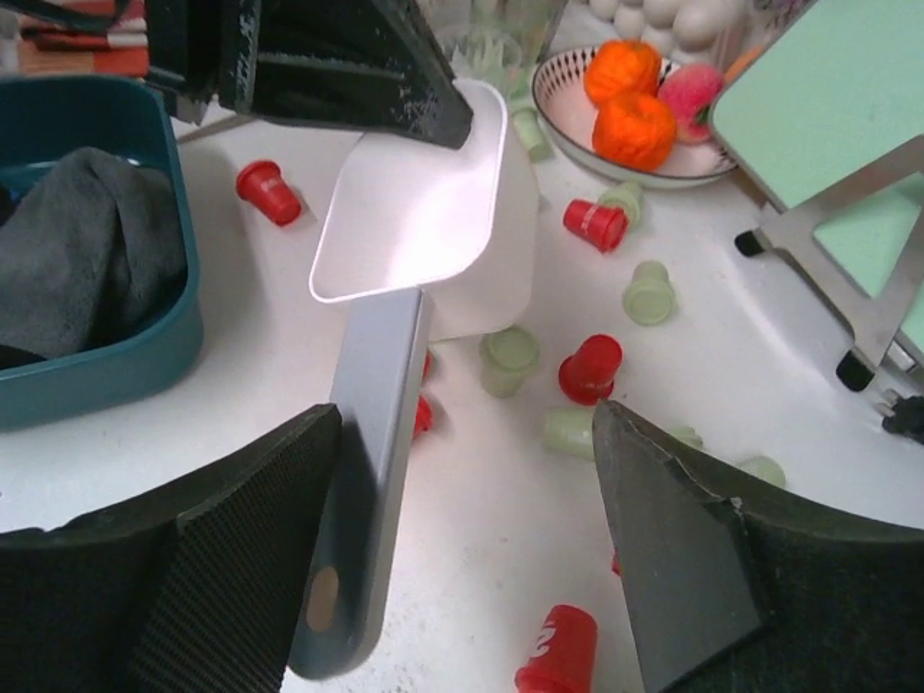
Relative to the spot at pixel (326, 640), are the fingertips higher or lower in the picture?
Higher.
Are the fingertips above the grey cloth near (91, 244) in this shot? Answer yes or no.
No.
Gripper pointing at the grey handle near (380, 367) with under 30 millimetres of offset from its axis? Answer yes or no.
Yes.
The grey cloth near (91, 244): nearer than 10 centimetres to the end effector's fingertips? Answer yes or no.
No.
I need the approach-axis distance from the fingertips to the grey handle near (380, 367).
0.5 inches.
